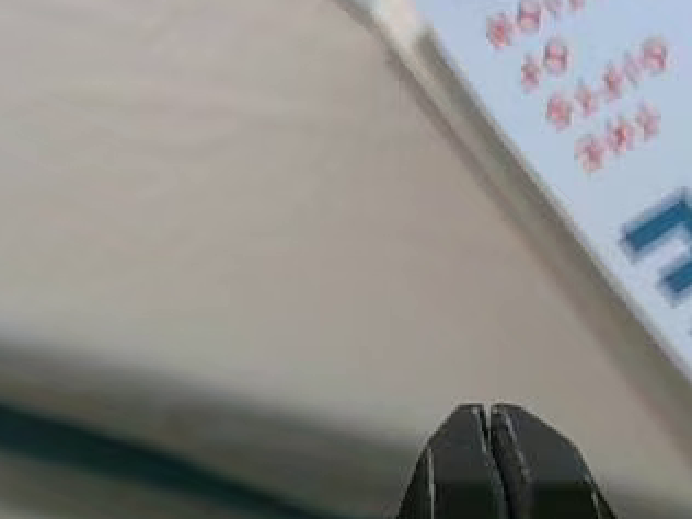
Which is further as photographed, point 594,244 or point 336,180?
point 336,180

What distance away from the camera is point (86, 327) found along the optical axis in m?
0.33

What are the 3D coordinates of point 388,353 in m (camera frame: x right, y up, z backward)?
(0.015, -0.033, -0.307)

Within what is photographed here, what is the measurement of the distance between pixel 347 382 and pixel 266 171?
0.278 ft

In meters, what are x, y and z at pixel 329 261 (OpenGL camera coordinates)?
(-0.005, -0.001, -0.321)

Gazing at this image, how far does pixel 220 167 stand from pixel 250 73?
40 millimetres

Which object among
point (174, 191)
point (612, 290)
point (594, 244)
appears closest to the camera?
point (594, 244)

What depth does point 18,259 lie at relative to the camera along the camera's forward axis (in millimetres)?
336

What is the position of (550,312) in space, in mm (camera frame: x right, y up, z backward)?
(71, -18, -301)

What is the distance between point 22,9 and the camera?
1.225 ft

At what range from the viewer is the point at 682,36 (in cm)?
26.9

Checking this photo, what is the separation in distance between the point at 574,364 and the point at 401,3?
143mm

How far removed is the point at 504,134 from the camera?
0.26 meters

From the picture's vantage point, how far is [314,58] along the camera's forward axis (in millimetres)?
348

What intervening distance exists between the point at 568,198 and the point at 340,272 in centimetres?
9.5

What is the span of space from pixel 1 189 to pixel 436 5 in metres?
0.18

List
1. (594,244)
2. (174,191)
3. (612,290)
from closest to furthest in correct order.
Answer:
(594,244) < (612,290) < (174,191)

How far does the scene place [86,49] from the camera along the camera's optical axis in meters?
0.36

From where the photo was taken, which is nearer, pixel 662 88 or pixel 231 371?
pixel 662 88

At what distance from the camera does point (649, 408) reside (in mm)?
286

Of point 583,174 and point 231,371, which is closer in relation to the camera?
point 583,174

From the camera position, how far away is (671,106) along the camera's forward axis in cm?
26.1

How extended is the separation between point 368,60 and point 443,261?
0.09 metres
